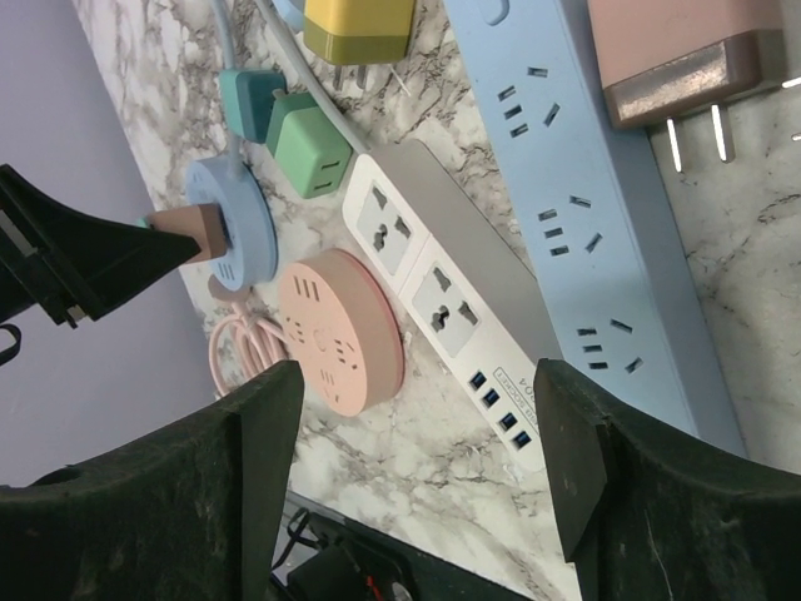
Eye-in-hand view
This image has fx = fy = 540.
**The blue power strip near x=578, y=168 lands on which side, right or left, if the image is flipped side-to-side?**
Left.

**As the wrist camera sees it, which direction, left or right, takes the gripper away from contact with the blue power strip near x=578, y=168?**
Left.

